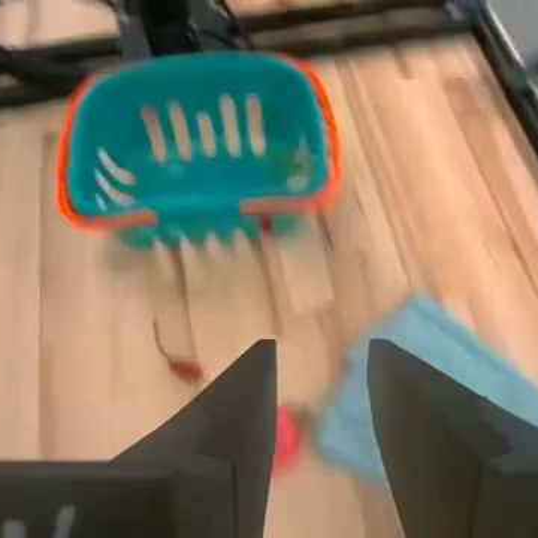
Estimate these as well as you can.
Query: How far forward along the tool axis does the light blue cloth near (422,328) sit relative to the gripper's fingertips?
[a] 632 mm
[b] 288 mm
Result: [b]
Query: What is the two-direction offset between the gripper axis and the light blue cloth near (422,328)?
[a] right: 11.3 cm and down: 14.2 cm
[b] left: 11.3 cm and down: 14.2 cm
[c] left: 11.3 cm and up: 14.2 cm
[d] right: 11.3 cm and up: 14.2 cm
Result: [a]
